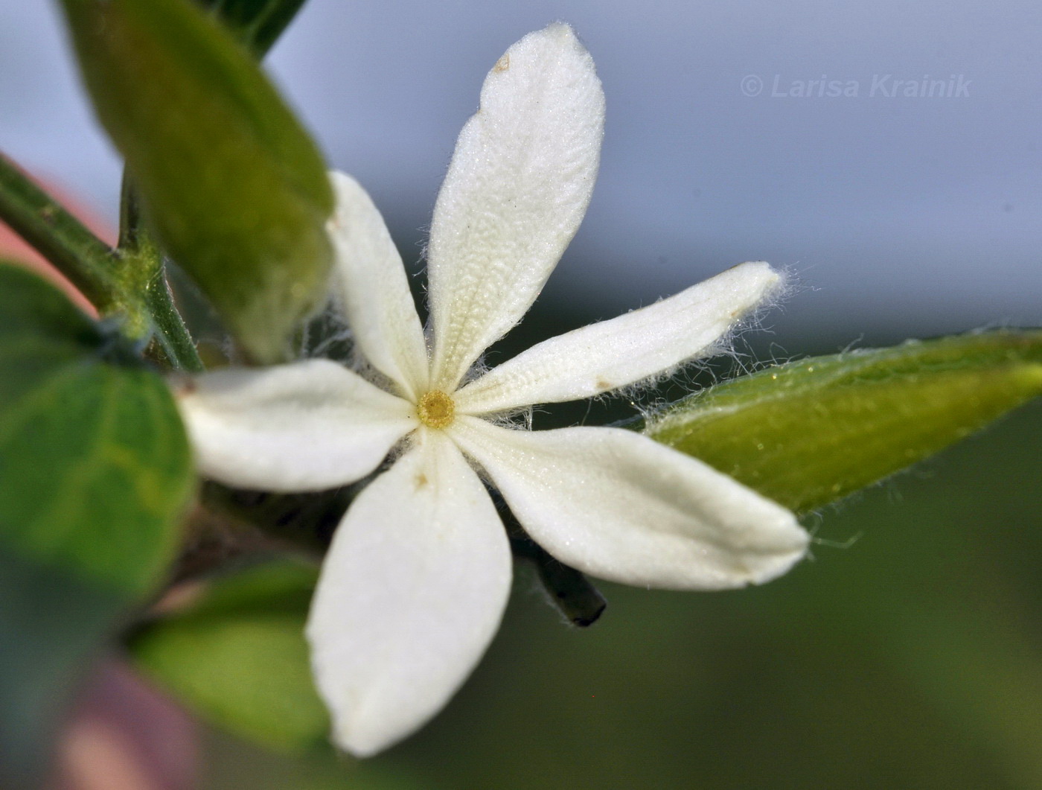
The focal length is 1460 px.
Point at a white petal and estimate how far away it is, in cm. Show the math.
Location: (512, 196)
Opposite edges: (443, 390), (571, 30)
Size in the image = sqrt((571 - 443)^2 + (390 - 30)^2) = 382 px
True size ≈ 2.2 cm
Depth = focal length * true size / size in the image = 1460 * 2.2 / 382 = 8.4 cm
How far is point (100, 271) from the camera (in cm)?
7.7
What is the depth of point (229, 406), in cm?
6.6
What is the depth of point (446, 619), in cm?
6.9
